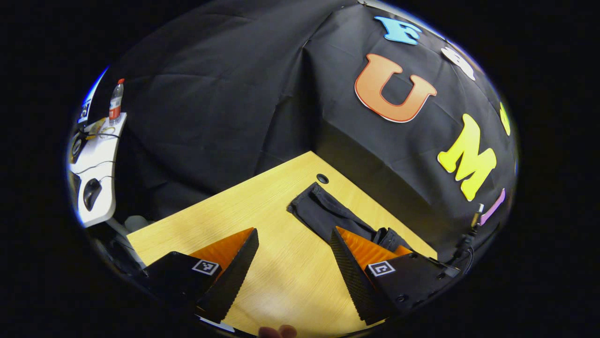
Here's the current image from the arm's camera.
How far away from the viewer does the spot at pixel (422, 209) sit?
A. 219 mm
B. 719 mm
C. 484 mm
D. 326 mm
C.
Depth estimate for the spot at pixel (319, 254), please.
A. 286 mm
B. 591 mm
A.
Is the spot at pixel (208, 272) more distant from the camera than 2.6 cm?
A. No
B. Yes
B.
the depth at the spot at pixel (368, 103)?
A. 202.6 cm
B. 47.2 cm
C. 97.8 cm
B.
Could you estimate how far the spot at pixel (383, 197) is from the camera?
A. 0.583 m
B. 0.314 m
A.
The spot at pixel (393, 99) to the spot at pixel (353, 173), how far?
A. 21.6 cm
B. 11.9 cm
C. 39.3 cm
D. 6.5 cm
C.
